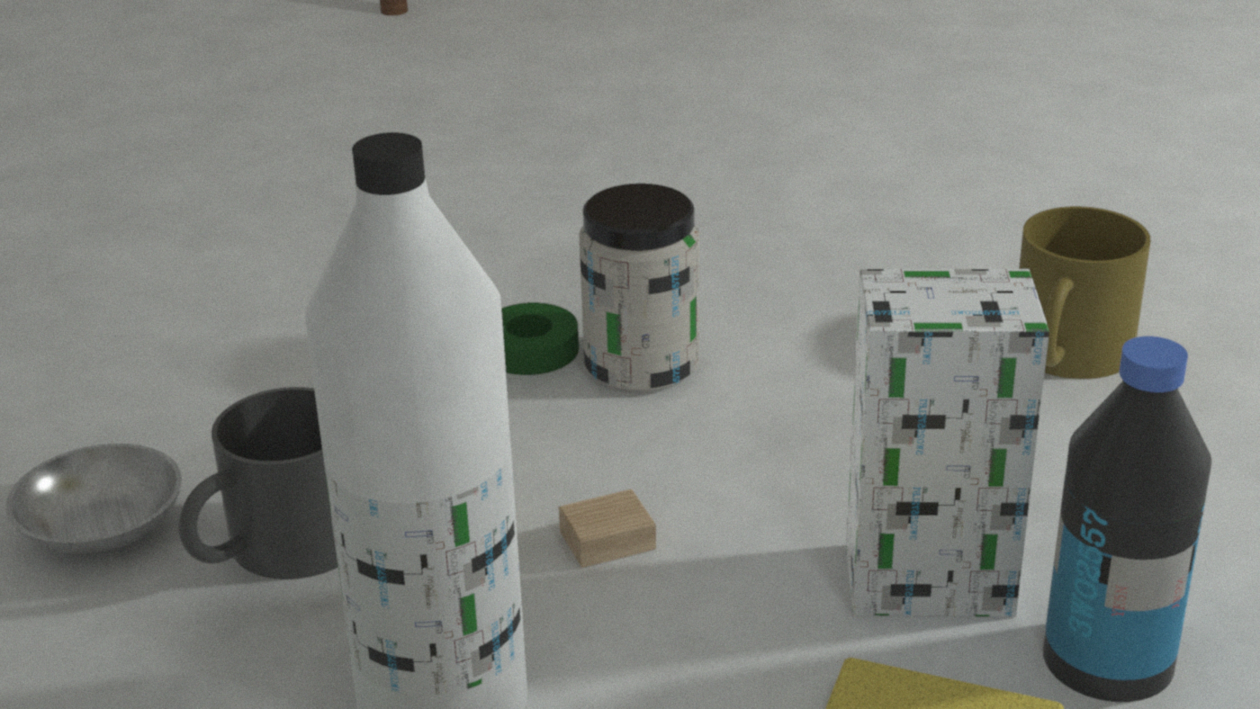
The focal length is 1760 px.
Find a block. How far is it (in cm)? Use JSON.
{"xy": [607, 528], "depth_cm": 100.3}
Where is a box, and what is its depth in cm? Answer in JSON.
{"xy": [943, 440], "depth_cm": 90.1}
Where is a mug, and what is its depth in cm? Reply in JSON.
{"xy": [267, 494], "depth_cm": 97.1}
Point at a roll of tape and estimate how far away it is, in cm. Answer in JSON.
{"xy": [538, 337], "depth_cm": 119.1}
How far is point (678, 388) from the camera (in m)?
1.17
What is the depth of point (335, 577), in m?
1.00
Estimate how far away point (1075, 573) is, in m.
0.88
